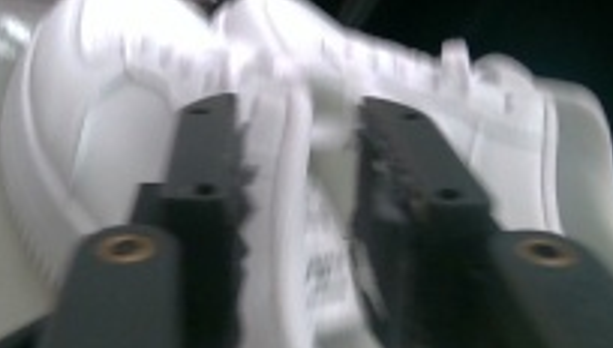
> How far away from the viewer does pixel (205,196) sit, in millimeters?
84
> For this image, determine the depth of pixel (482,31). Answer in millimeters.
1487
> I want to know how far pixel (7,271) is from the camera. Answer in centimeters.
20.4
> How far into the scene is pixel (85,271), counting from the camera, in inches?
2.7
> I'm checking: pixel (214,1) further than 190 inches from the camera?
nope
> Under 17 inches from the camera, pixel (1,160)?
yep
